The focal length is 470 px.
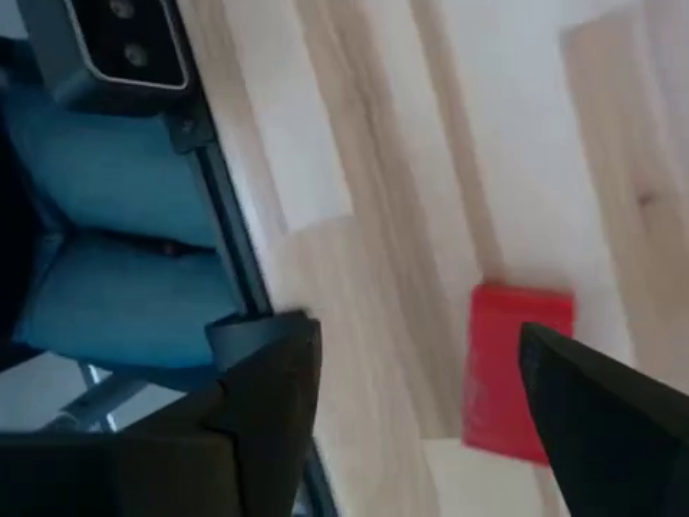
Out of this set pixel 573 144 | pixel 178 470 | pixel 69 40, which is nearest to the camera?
pixel 178 470

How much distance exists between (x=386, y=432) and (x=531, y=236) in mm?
104

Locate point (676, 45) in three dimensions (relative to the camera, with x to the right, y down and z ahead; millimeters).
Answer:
(96, -62, 128)

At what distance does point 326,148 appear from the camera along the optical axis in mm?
185

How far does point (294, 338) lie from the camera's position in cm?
9.5

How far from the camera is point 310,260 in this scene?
198mm

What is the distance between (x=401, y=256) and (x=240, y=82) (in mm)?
98

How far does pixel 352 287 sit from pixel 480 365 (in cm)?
6.1

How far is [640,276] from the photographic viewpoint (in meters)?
0.144

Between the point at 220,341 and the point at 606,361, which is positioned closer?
the point at 606,361

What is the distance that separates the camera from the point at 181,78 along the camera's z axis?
19.8 cm

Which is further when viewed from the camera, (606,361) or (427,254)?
(427,254)

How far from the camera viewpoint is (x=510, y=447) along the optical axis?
0.158 metres

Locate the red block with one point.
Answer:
(511, 371)

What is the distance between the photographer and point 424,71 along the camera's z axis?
0.531ft

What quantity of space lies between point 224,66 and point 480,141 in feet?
0.365

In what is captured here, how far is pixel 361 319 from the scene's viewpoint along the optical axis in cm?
19.3

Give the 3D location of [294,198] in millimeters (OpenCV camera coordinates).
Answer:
(-20, -25, 196)
